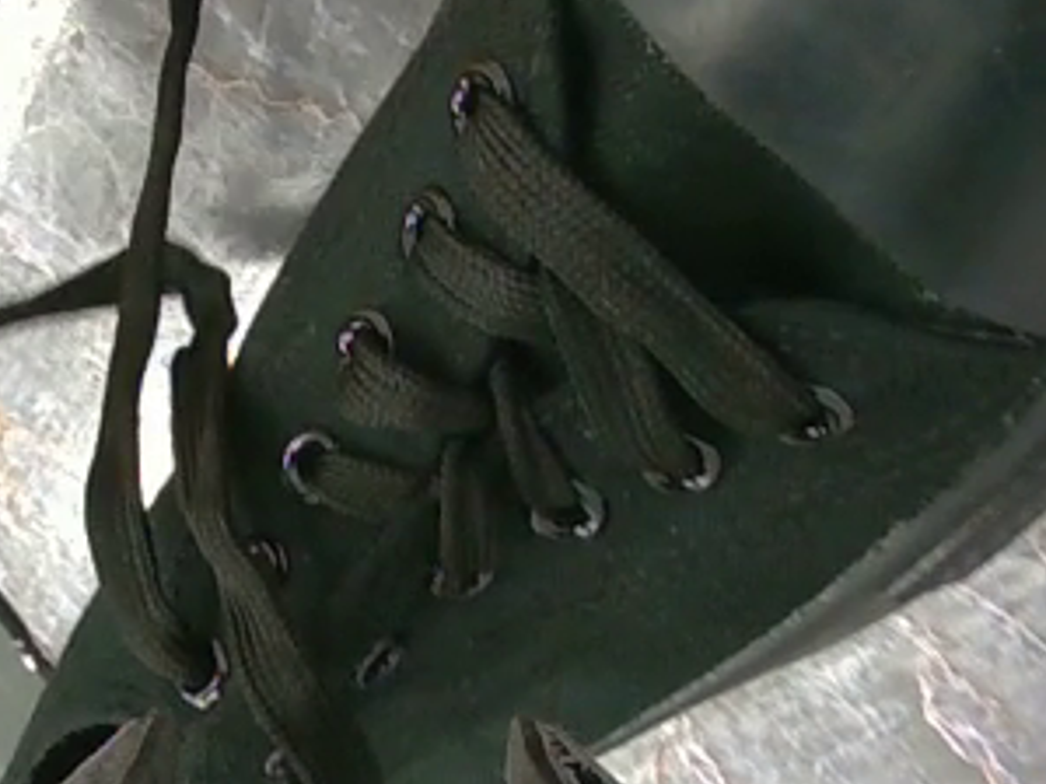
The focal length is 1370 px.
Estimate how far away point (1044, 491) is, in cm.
14.2
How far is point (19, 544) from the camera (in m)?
0.307
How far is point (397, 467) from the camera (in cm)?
16.3
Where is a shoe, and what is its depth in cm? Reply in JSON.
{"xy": [844, 131], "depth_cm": 11.9}
